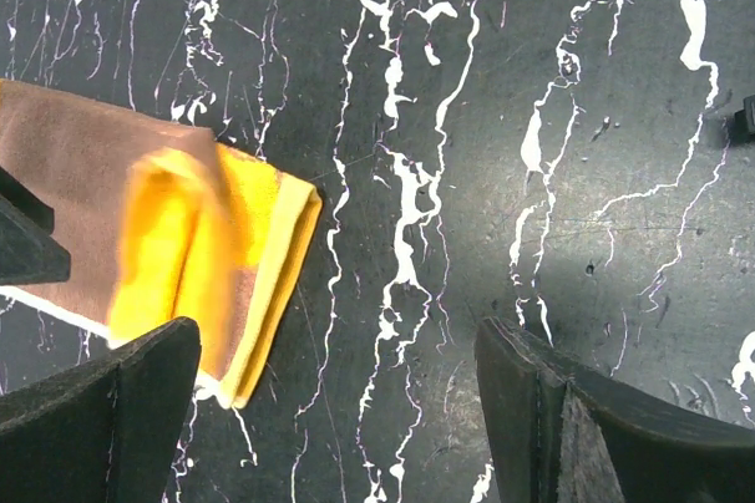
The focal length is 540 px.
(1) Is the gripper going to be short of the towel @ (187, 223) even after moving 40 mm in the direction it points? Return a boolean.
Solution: True
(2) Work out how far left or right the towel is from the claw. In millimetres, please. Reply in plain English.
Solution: Roughly 80 mm to the left for the towel.
